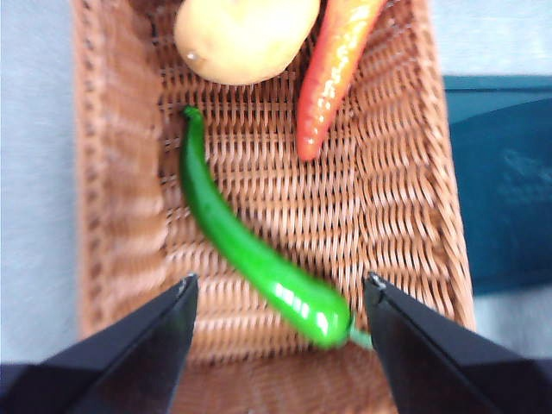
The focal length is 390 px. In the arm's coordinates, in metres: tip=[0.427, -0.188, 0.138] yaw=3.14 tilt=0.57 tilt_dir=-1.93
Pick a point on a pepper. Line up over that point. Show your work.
Pepper: at (251, 260)
Spot straight below the gripper: (248, 283)
Error right in the picture ≈ 0.001 m
Error up in the picture ≈ 0.013 m
Picture right, in the arm's axes = (cos(yaw), sin(yaw)) = (cos(3.14), sin(3.14)) = (-1.000, 0.002)
Picture up, in the arm's axes = (-sin(yaw), cos(yaw)) = (-0.002, -1.000)
Move = error right · picture right + error up · picture up = 0.001 · (-1.000, 0.002) + 0.013 · (-0.002, -1.000) = (-0.001, -0.013) m
Target = tip + move = (0.427, -0.188) + (-0.001, -0.013) = (0.426, -0.201) m
Length of the move = √((-0.001)² + (-0.013)²) = 0.013 m
Already lined up (within 0.02 m)? 0.013 < 0.02, so yes
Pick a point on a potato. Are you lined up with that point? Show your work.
Potato: at (243, 36)
Spot straight below the gripper: (248, 283)
Error right in the picture ≈ -0.007 m
Error up in the picture ≈ 0.126 m
Picture right, in the arm's axes = (cos(yaw), sin(yaw)) = (cos(3.14), sin(3.14)) = (-1.000, 0.002)
Picture up, in the arm's axes = (-sin(yaw), cos(yaw)) = (-0.002, -1.000)
Move = error right · picture right + error up · picture up = -0.007 · (-1.000, 0.002) + 0.126 · (-0.002, -1.000) = (0.007, -0.126) m
Target = tip + move = (0.427, -0.188) + (0.007, -0.126) = (0.434, -0.314) m
Length of the move = √(0.007² + (-0.126)²) = 0.126 m
Lined up (within 0.02 m)? 0.126 ≥ 0.02, so no
